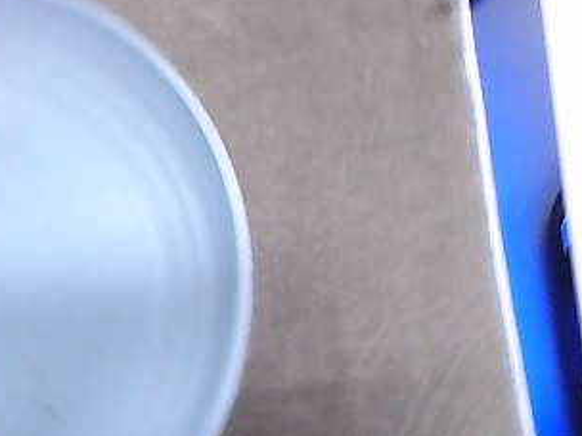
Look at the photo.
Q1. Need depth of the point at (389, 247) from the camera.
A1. 34.5 centimeters

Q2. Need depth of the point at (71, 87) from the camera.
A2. 36.0 centimeters

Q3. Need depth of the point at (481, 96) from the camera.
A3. 35.2 centimeters

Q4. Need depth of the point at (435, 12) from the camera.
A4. 36.1 centimeters

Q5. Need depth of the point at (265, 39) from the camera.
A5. 38.0 centimeters

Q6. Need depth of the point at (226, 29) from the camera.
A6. 38.6 centimeters

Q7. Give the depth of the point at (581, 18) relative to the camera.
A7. 34.4 centimeters

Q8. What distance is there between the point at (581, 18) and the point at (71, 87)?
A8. 20.1 centimeters

